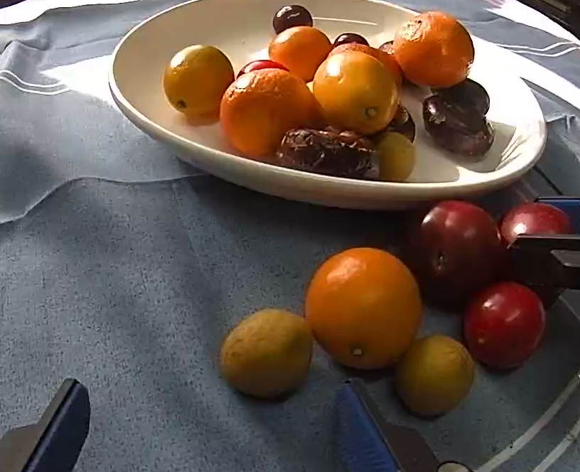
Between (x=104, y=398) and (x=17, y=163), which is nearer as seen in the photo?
(x=104, y=398)

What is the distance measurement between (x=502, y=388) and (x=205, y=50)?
206 mm

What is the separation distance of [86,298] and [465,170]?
0.191 metres

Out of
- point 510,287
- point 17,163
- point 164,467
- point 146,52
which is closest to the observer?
point 164,467

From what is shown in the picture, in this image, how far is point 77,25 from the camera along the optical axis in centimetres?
36.1

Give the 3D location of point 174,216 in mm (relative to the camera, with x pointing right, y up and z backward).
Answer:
(-48, 9, -178)

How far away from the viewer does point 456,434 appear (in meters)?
0.129

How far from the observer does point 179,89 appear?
0.678 ft

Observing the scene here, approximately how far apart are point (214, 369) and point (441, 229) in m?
0.092

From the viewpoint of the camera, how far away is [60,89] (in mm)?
266

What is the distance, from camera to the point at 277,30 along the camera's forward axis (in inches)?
11.98

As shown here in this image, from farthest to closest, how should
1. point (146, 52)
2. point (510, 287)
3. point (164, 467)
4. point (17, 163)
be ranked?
point (146, 52), point (17, 163), point (510, 287), point (164, 467)

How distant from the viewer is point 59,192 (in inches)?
6.80

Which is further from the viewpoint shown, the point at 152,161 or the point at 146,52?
the point at 146,52

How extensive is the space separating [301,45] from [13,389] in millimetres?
233

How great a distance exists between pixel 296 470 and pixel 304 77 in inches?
8.44

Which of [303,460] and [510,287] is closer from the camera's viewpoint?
[303,460]

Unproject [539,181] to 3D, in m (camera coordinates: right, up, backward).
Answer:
(0.153, 0.036, -0.235)

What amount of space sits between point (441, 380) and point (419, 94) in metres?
0.193

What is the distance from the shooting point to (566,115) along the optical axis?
11.05 inches

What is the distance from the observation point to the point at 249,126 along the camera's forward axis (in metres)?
0.183

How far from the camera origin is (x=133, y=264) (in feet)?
0.519

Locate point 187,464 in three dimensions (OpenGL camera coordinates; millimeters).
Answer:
(-29, -68, -115)
